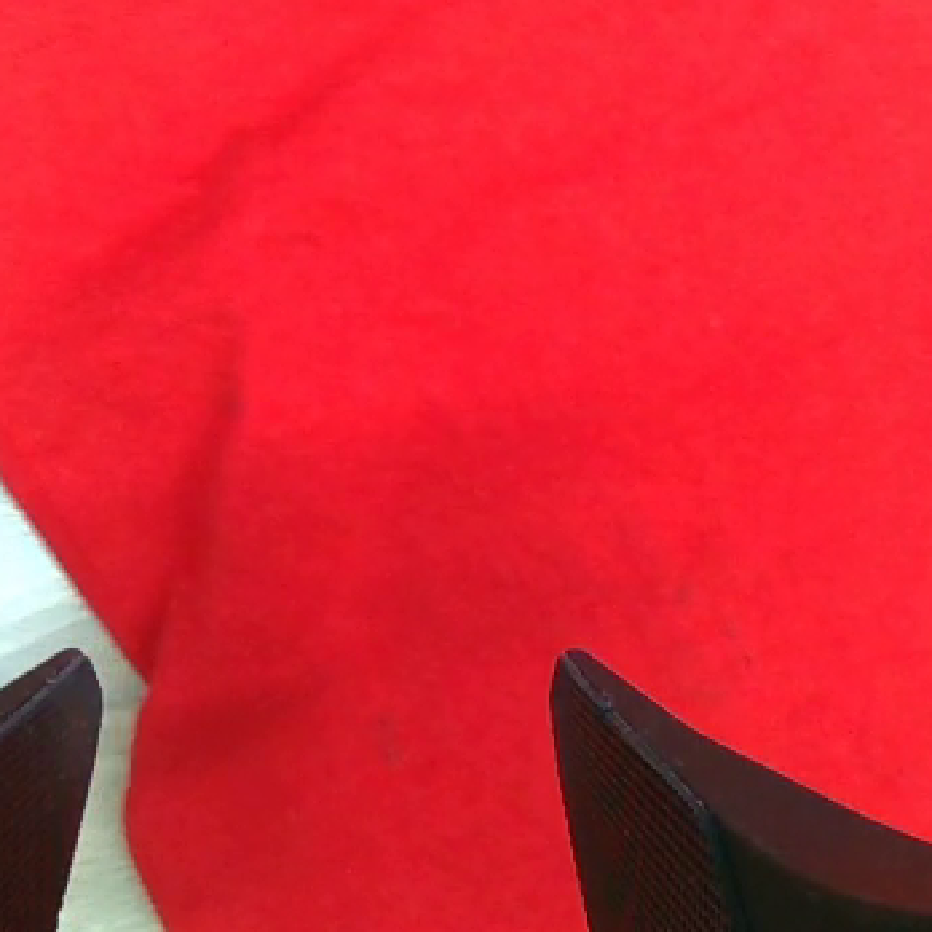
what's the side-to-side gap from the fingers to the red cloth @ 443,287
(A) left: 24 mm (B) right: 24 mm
(B)
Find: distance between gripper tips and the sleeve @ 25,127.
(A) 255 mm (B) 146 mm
(B)
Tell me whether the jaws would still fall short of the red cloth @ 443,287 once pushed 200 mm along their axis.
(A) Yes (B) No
(B)
